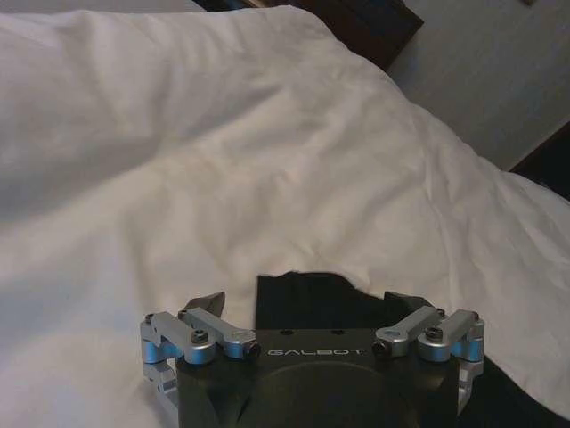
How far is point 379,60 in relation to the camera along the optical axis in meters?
2.514

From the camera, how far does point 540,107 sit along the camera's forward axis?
289.8cm

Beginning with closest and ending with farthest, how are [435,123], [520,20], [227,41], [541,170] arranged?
[227,41] → [435,123] → [520,20] → [541,170]

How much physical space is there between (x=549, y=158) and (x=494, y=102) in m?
0.657

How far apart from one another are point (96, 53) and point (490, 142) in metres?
3.503

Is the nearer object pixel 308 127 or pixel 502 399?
pixel 502 399

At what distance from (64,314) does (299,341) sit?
0.110 m

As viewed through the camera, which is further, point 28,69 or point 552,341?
point 552,341

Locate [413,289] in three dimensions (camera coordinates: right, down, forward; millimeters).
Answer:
(122, 66, 339)

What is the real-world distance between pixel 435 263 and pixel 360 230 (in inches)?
4.05

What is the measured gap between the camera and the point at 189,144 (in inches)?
12.81

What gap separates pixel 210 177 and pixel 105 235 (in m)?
0.119

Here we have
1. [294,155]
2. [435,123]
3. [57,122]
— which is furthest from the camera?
[435,123]

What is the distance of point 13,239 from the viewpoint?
0.167 m

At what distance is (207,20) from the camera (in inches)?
19.65

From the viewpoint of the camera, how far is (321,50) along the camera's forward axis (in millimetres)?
960

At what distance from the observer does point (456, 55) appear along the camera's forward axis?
2.824m

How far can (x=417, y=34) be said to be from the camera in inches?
110.05

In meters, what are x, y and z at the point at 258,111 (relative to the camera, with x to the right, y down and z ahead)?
(-0.033, -0.130, 0.422)

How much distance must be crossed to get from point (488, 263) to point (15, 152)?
1.824 feet

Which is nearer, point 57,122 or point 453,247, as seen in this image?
point 57,122

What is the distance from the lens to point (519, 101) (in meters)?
2.905

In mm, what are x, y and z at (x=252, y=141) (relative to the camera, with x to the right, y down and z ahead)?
(-37, -86, 384)
